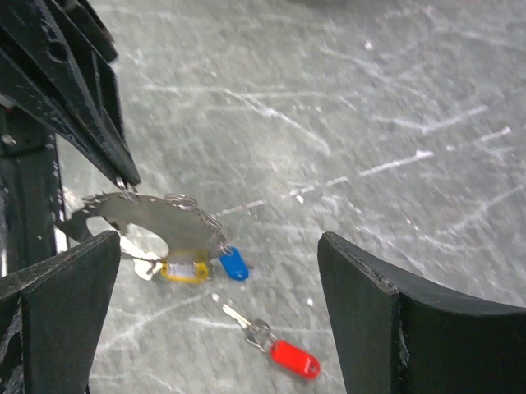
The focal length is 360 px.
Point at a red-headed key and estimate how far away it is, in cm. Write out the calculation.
Pixel: (288, 355)
Edge pixels: (271, 347), (319, 371)
Apparent span = √((319 - 271)² + (371 - 347)²) = 54 px
Physical span ≈ 4.9 cm
Depth = focal length × physical span / apparent span = 360 × 4.9 / 54 = 32.7 cm
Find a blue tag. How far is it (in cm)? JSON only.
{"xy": [237, 263], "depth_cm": 35.7}
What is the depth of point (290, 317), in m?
0.352
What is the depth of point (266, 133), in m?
0.437
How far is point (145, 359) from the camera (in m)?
0.335
